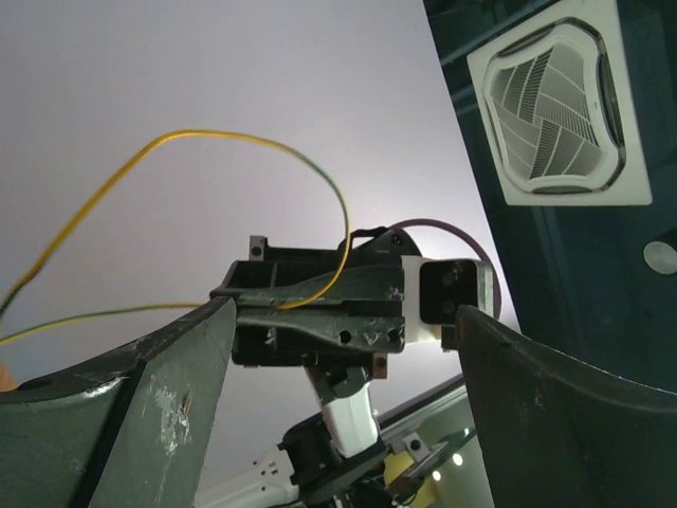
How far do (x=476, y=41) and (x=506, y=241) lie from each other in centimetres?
149.6

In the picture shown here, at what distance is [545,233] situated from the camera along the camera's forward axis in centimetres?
273.7

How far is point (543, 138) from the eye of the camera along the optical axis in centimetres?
210.0

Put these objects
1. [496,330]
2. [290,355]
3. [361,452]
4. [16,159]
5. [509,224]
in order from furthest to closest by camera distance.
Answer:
[509,224]
[16,159]
[361,452]
[290,355]
[496,330]

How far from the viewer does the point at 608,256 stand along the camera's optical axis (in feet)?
7.68

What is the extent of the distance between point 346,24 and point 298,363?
2.478 feet

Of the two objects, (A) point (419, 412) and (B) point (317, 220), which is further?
(A) point (419, 412)

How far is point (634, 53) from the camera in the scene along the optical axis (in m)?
1.57

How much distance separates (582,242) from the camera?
8.120 ft

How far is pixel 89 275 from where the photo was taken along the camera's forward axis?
2.319ft

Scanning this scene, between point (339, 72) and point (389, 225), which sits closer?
point (339, 72)

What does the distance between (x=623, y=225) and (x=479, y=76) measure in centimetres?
114.2

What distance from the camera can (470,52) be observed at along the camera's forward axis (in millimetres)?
2378

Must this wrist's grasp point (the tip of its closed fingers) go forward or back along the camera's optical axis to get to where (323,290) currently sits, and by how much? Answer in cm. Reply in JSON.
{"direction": "forward", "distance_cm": 6.5}

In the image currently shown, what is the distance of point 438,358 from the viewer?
96.0 cm

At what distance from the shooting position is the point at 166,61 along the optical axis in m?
0.71

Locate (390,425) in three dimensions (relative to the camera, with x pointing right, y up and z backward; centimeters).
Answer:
(9.9, -36.1, -88.5)

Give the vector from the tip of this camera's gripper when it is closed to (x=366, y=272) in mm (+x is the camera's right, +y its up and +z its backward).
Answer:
(13, 10, -88)

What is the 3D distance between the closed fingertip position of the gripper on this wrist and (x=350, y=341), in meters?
0.08

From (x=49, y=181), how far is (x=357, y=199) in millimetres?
541

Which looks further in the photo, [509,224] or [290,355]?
[509,224]

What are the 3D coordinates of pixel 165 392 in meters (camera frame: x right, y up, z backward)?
(-0.041, -0.031, -0.094)

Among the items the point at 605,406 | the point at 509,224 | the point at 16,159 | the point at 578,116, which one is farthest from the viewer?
the point at 509,224

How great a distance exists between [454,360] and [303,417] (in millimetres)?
378

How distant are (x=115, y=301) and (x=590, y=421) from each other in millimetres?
799

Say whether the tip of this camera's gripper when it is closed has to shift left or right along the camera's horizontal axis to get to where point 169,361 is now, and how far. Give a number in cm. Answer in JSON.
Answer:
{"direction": "left", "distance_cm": 4.0}

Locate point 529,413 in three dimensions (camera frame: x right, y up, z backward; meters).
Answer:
(0.039, -0.033, -0.087)
